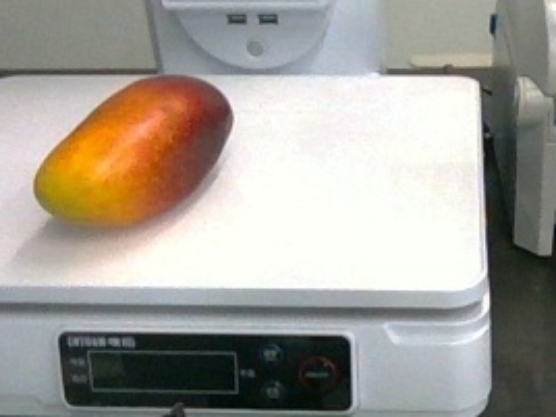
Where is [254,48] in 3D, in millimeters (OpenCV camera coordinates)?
(-17, -125, 683)

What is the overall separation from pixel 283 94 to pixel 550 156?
0.626 feet

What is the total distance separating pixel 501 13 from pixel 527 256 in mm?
192

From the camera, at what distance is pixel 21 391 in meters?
0.410

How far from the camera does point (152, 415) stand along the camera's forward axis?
0.395m

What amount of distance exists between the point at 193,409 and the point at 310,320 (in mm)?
69

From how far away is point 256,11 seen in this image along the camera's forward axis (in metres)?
0.662

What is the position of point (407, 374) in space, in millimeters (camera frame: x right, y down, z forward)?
(58, 75, 370)

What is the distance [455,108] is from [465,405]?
228 millimetres

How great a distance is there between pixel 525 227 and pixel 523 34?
12.4cm

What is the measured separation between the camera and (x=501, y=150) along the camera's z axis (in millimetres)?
585

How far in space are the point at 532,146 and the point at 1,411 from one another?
0.324 metres

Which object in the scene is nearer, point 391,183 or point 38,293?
point 38,293

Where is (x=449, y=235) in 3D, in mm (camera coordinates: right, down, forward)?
(82, 13, 397)

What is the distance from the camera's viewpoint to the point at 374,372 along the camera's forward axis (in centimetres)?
37.1

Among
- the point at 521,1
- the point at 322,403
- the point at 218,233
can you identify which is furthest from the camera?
the point at 521,1

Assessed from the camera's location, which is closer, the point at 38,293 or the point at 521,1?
the point at 38,293

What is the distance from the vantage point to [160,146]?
1.367 feet

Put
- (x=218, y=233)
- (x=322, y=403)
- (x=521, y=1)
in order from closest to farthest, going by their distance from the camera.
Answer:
(x=322, y=403) < (x=218, y=233) < (x=521, y=1)

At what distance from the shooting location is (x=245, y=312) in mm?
377

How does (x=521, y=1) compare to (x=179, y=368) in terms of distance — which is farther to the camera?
(x=521, y=1)

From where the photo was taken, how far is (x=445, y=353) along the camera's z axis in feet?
1.197

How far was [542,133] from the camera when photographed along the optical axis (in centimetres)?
49.2
